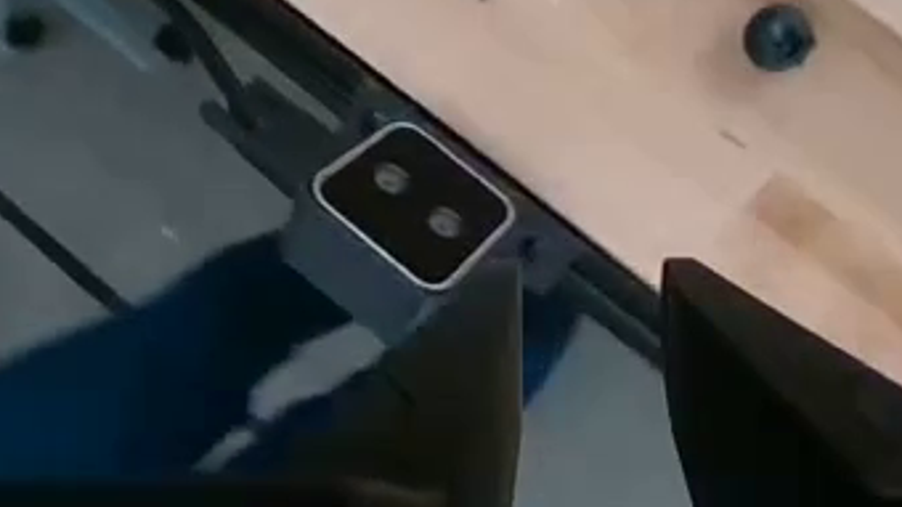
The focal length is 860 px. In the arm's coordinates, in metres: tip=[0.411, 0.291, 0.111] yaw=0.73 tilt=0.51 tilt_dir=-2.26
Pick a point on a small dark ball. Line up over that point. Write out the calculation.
Small dark ball: pixel (781, 30)
Going straight down, the gripper lands at: (789, 62)
Error right in the image ≈ -0.003 m
Error up in the image ≈ 0.007 m
Image right, in the arm's axes = (cos(yaw), sin(yaw)) = (cos(0.73), sin(0.73)) = (0.745, 0.667)
Image up, in the arm's axes = (-sin(yaw), cos(yaw)) = (-0.667, 0.745)
Move = error right × image right + error up × image up = -0.003 × (0.745, 0.667) + 0.007 × (-0.667, 0.745) = (-0.007, 0.003) m
Goal = tip + move = (0.411, 0.291) + (-0.007, 0.003) = (0.404, 0.294) m
Length of the move = √((-0.007)² + 0.003²) = 0.008 m
Already lined up (within 0.02 m)? 0.008 < 0.02, so yes
